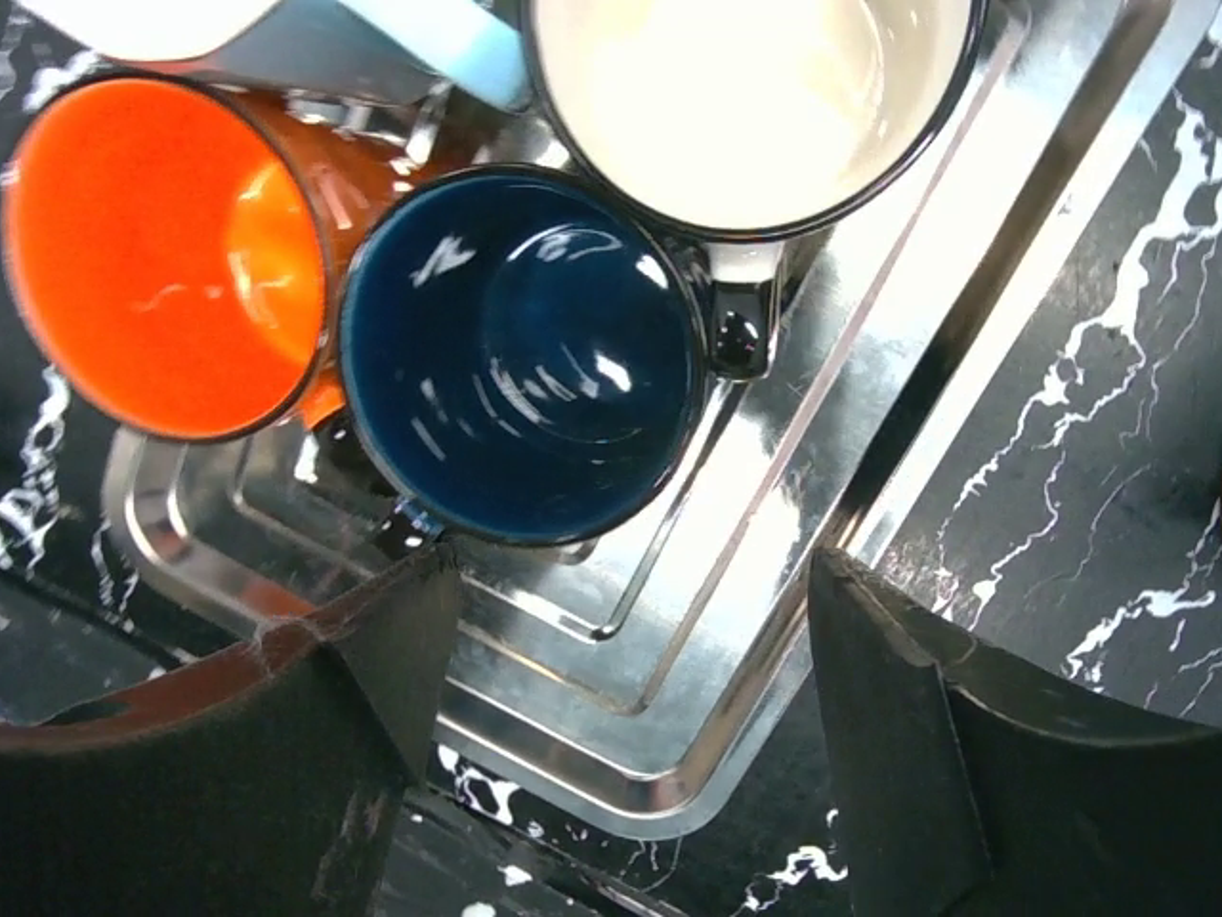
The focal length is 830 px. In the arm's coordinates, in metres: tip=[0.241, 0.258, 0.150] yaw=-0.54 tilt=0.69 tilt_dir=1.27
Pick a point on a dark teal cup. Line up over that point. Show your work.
Dark teal cup: at (537, 344)
Where the gripper would land: (718, 437)
Error right in the picture ≈ -0.057 m
Error up in the picture ≈ 0.031 m
Picture right, in the arm's axes = (cos(yaw), sin(yaw)) = (cos(-0.54), sin(-0.54)) = (0.858, -0.514)
Picture up, in the arm's axes = (-sin(yaw), cos(yaw)) = (0.514, 0.858)
Move = error right × picture right + error up × picture up = -0.057 × (0.858, -0.514) + 0.031 × (0.514, 0.858) = (-0.033, 0.056) m
New position = tip + move = (0.241, 0.258) + (-0.033, 0.056) = (0.208, 0.314) m
Distance to move = √((-0.033)² + 0.056²) = 0.065 m
Lined up to begin with (within 0.02 m)? 0.065 ≥ 0.02, so no
